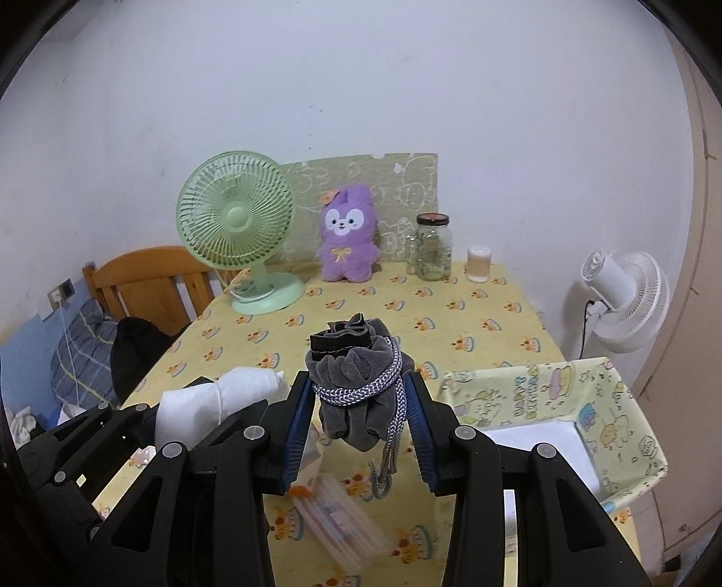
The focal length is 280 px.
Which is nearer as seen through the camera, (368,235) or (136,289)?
(368,235)

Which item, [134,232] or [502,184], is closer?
[502,184]

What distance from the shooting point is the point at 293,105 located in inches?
20.88

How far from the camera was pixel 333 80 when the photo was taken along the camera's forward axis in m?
0.490

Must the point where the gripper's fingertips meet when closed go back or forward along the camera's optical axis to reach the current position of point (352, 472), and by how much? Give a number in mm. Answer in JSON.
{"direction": "forward", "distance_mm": 124}

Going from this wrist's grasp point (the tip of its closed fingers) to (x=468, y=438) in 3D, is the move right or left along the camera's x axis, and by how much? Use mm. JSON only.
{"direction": "right", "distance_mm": 32}

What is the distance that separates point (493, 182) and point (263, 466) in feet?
2.349

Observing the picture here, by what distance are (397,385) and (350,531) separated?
0.177 metres

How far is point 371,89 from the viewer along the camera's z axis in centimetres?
49.7

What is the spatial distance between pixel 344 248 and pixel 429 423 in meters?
0.550

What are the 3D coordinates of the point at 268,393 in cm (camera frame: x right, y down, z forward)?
(-4.3, 4.0, 12.2)

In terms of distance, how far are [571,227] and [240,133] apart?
929mm

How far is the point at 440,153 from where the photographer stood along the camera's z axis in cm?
56.2

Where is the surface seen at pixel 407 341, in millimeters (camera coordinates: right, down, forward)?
(77, 50, 435)

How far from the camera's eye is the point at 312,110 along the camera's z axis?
537 millimetres

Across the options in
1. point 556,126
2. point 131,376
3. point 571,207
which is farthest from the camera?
point 131,376

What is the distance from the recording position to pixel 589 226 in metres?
0.567

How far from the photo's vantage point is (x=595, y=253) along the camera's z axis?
0.507m

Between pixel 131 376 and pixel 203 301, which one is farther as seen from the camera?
pixel 203 301

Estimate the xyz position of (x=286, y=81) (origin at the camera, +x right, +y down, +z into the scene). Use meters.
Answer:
(-0.176, -0.557, 0.494)

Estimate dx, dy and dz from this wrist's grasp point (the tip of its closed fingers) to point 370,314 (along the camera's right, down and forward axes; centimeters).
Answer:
(2.0, -2.8, 38.5)

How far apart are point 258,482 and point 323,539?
193 mm

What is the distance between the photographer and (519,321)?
44.3 centimetres

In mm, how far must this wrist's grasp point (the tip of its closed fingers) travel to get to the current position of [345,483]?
179

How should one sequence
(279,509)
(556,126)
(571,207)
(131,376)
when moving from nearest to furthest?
(279,509) < (556,126) < (571,207) < (131,376)

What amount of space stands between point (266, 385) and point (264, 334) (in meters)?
0.386

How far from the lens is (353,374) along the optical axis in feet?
0.321
